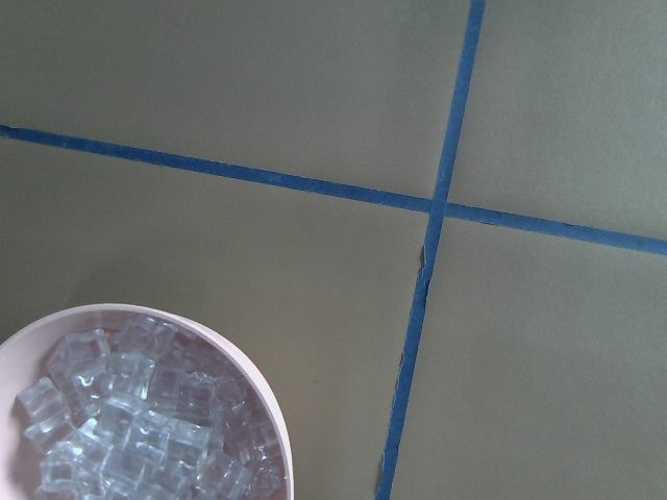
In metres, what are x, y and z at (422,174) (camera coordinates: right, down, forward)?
(0.063, -0.053, 0.346)

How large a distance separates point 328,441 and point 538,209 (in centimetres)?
22.1

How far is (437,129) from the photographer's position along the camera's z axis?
34.6 centimetres

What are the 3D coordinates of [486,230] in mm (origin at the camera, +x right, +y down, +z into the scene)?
(107, -12, 341)

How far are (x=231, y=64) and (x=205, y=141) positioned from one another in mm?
61

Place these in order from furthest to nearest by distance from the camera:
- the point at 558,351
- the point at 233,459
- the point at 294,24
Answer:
the point at 294,24
the point at 558,351
the point at 233,459

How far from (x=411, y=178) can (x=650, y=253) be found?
0.171 metres

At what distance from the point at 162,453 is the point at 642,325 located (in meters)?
0.325

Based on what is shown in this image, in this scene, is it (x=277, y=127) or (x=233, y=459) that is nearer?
(x=233, y=459)

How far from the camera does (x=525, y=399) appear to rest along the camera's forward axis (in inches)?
13.16

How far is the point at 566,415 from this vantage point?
0.331 meters

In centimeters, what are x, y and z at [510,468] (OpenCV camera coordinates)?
(12.2, 15.3, 33.4)

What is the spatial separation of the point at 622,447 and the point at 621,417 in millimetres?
20

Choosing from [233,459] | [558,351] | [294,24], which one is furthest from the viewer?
[294,24]

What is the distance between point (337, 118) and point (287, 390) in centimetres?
20.2

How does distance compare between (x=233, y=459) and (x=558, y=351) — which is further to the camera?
(x=558, y=351)

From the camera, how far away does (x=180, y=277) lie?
0.361 m

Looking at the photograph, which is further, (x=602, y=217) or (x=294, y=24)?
(x=294, y=24)

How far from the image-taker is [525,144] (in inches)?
13.38

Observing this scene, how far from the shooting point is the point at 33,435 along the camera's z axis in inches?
12.18

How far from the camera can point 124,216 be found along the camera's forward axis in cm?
36.7

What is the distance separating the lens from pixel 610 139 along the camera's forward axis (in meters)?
0.334

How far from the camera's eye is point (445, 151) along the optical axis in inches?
13.59
